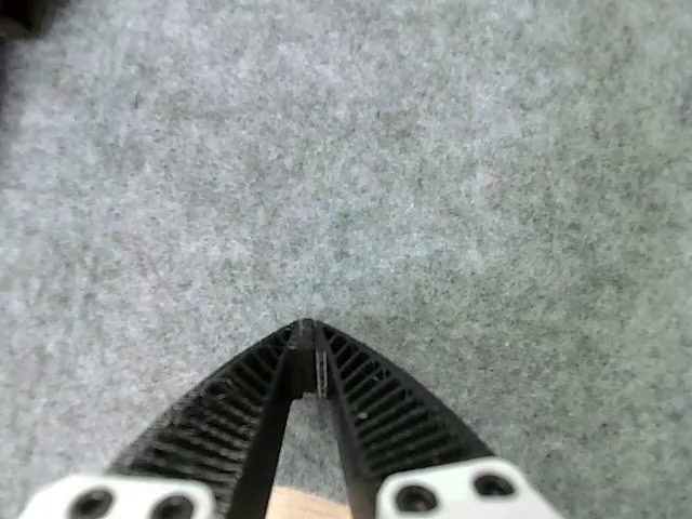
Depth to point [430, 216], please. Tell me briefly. 68mm.
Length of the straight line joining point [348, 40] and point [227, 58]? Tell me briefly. Looks like 18mm.
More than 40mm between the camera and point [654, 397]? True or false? true
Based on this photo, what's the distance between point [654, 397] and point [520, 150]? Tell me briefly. Close to 38mm.
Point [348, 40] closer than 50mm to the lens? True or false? false
